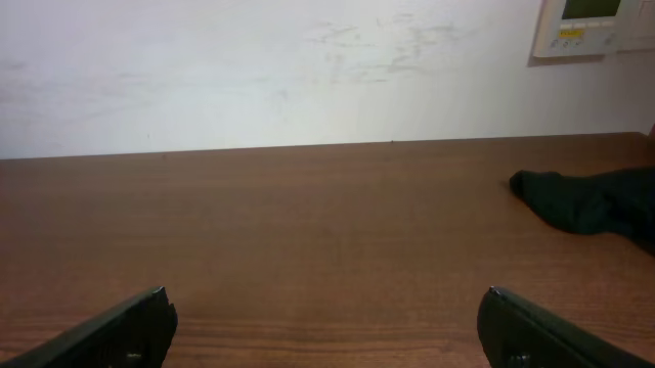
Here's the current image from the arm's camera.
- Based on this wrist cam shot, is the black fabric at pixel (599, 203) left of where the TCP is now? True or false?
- false
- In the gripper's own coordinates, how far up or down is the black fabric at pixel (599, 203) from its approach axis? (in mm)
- down: 109 millimetres
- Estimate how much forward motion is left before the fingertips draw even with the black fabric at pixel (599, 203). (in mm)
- approx. 266 millimetres
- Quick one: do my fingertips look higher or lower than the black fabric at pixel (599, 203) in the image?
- lower
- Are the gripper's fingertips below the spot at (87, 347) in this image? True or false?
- false
